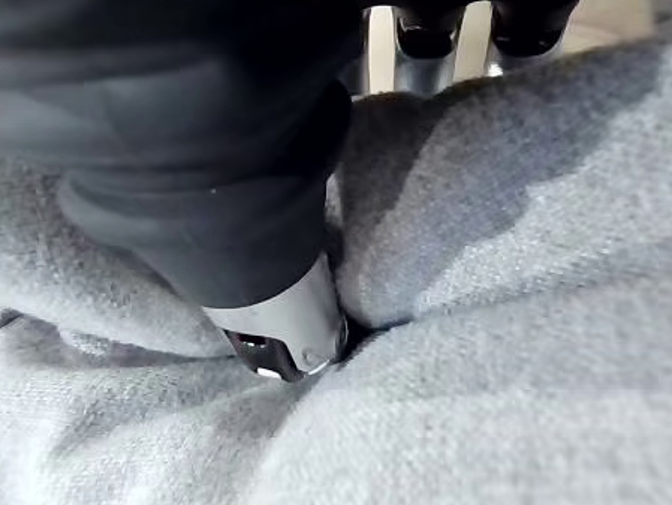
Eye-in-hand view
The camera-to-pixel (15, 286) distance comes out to 7.5 cm.
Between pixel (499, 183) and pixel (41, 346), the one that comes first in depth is pixel (499, 183).
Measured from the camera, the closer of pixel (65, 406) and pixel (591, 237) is pixel (591, 237).
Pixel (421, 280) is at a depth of 7.2 cm.
